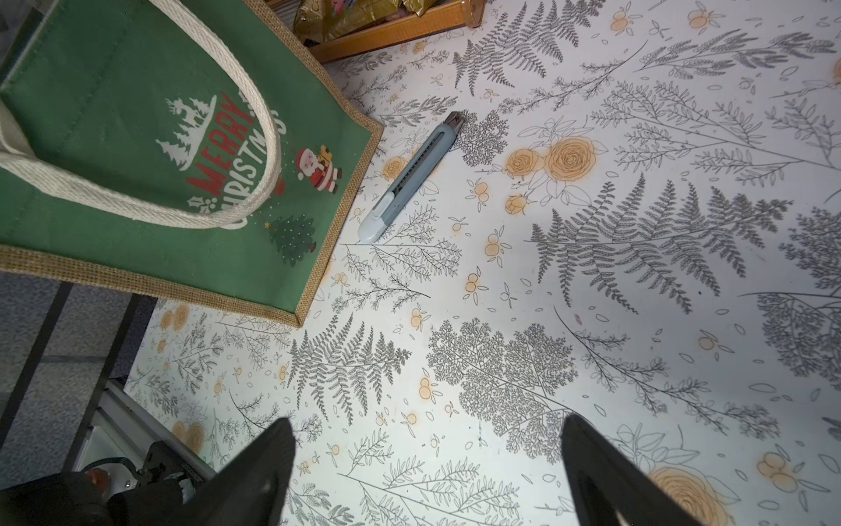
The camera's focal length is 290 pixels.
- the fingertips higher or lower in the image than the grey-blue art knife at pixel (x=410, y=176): lower
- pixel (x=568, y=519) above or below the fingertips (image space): below
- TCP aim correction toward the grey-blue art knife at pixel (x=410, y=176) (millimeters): left 17, up 26
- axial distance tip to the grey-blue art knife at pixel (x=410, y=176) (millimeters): 262
